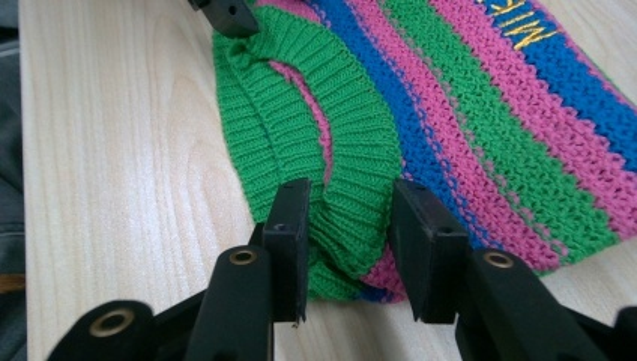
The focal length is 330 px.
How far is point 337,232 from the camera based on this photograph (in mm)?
89

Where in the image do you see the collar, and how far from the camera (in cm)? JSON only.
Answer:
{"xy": [316, 104], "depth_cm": 11.3}

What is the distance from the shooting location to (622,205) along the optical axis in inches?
3.02

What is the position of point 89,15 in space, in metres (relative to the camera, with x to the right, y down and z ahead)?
(-0.118, -0.084, 0.167)

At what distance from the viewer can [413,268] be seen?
0.075m

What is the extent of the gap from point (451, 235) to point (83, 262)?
0.125 metres

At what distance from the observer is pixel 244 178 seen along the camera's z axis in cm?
11.3

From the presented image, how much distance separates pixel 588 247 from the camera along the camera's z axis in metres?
0.077

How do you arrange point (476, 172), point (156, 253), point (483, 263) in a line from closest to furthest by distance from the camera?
point (483, 263), point (476, 172), point (156, 253)

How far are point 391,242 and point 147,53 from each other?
0.144 meters

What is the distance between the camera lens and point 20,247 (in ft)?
0.652

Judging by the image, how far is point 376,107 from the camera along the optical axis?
10.1 cm

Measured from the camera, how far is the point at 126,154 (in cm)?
13.4

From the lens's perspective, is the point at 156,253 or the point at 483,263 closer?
the point at 483,263

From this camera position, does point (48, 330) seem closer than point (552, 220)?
No

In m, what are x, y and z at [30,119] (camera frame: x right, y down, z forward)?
(-0.126, -0.027, 0.142)

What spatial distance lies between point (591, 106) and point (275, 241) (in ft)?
0.297

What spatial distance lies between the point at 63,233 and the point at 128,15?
0.371 feet
